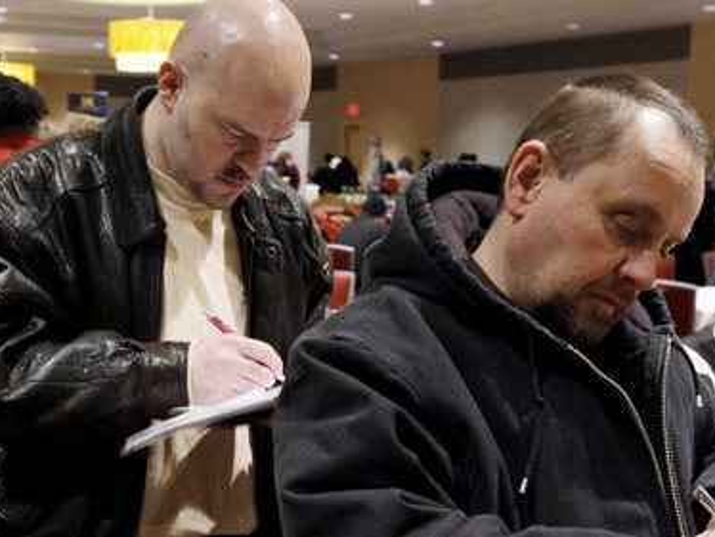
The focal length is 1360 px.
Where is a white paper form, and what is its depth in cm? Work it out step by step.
Pixel: (203, 417)
Edge pixels: (123, 446), (278, 392)
Span in the image = √((278 - 123)² + (446 - 392)²) = 164 px
Physical span ≈ 20.2 cm
Depth = focal length × physical span / span in the image = 1360 × 20.2 / 164 = 167.5 cm
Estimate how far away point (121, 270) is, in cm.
187.5
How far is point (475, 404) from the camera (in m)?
1.483
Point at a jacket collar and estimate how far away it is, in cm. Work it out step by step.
Pixel: (130, 174)
Edge pixels: (127, 104), (134, 245)
Span in the image = √((134 - 127)² + (245 - 104)²) = 141 px
Physical span ≈ 20.0 cm
Depth = focal length × physical span / span in the image = 1360 × 20.0 / 141 = 192.9 cm
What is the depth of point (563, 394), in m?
1.532
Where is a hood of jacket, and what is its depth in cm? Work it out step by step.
Pixel: (452, 239)
Edge pixels: (394, 216), (670, 331)
Span in the image = √((670 - 394)² + (331 - 216)²) = 299 px
Physical span ≈ 34.8 cm
Depth = focal length × physical span / span in the image = 1360 × 34.8 / 299 = 158.3 cm
